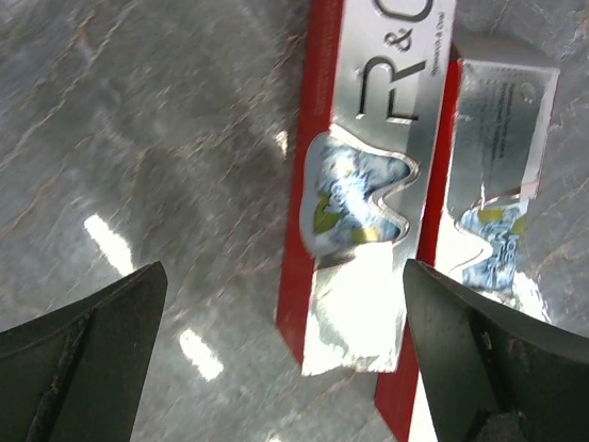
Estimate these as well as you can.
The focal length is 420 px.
Question: What distance is the spot at pixel (483, 328) from the camera at (m)?
Answer: around 0.091 m

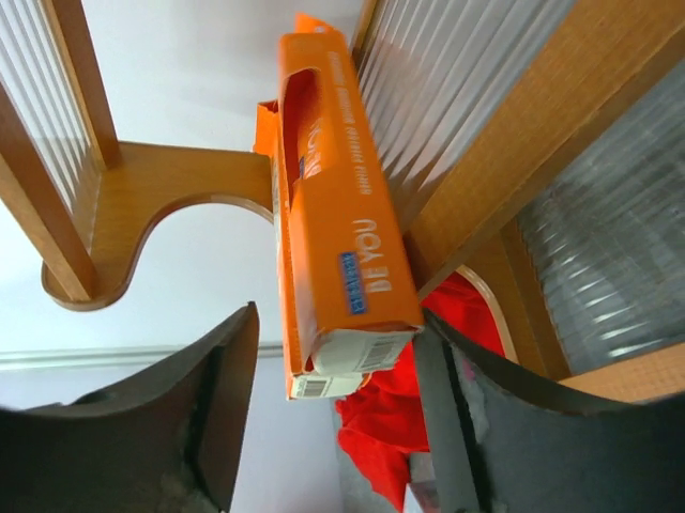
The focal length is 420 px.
Question: What distance is the spot at pixel (181, 271) from the camera at (m)?
Answer: around 0.576 m

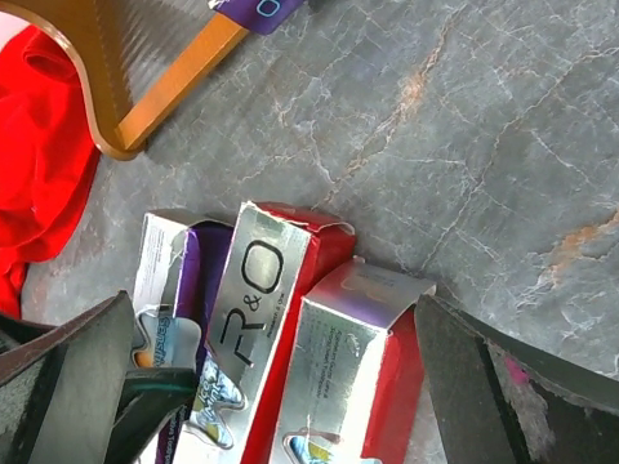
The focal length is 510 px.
Question: What distance is the spot at pixel (216, 173) from the camera at (m)?
Answer: around 0.333 m

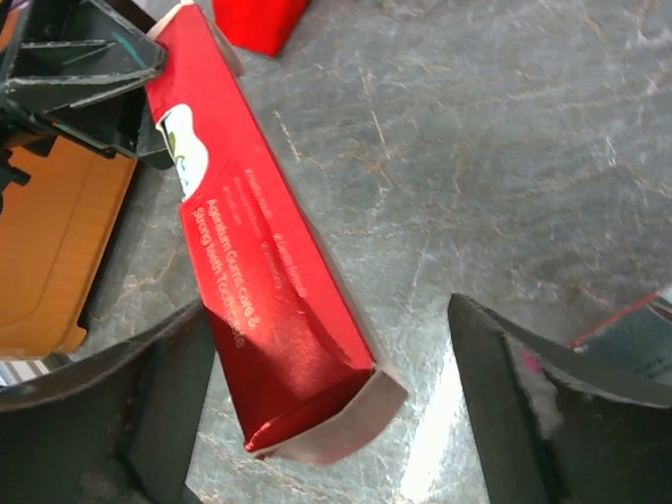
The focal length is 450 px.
Question: What distance is the spot at pixel (113, 426) from the camera at (m)?
Answer: around 0.081 m

